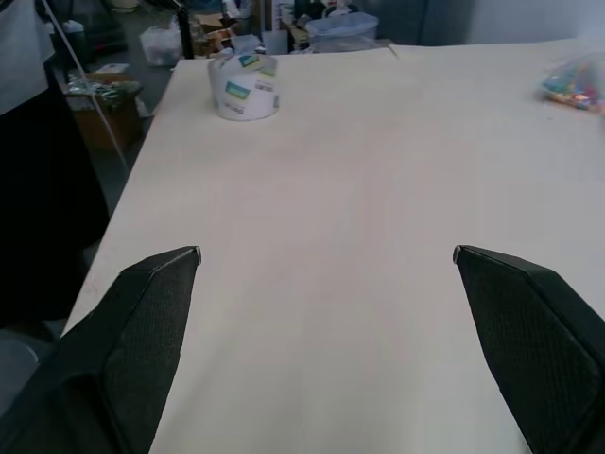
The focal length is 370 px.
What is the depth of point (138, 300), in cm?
6.7
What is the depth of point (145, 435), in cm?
6.7
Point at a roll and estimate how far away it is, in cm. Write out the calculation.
Pixel: (242, 79)
Endpoints: (242, 56), (245, 120)
Size in pixels = √((245 - 242)² + (120 - 56)²) = 64 px
Physical size ≈ 7.6 cm
Distance = focal length · physical size / size in pixels = 370 · 7.6 / 64 = 43.9 cm
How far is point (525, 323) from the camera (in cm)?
7.2
